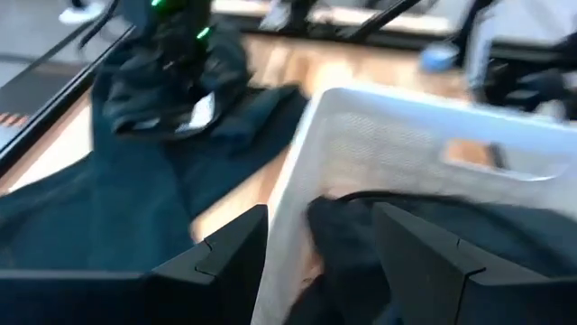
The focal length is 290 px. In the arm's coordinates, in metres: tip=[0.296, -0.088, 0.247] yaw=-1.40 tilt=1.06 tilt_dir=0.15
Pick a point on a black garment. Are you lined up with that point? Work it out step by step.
Black garment: pixel (101, 218)
Spot straight below the gripper: below the picture
Error right in the picture ≈ -0.249 m
Error up in the picture ≈ 0.137 m
Picture right, in the arm's axes = (cos(yaw), sin(yaw)) = (cos(-1.40), sin(-1.40)) = (0.170, -0.985)
Picture up, in the arm's axes = (-sin(yaw), cos(yaw)) = (0.985, 0.170)
Move = error right × picture right + error up × picture up = -0.249 × (0.170, -0.985) + 0.137 × (0.985, 0.170) = (0.093, 0.269) m
New position = tip + move = (0.296, -0.088) + (0.093, 0.269) = (0.389, 0.181) m
Length of the move = √(0.093² + 0.269²) = 0.285 m
Lined up (within 0.02 m)? 0.285 ≥ 0.02, so no
